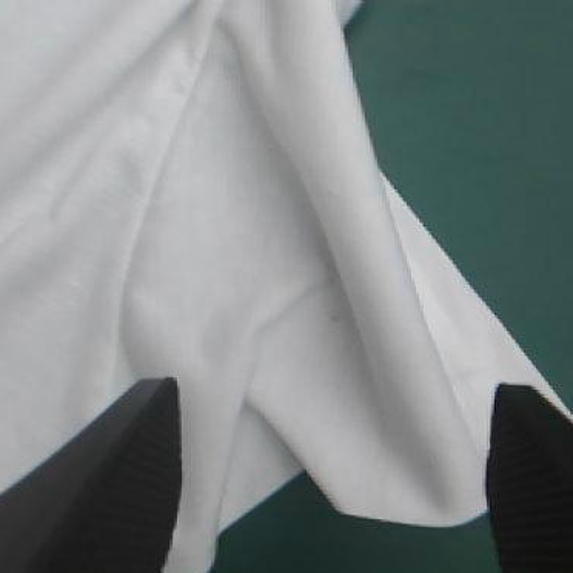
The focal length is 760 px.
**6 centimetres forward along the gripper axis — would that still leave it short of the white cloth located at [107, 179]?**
yes

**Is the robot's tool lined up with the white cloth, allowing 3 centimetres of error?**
no

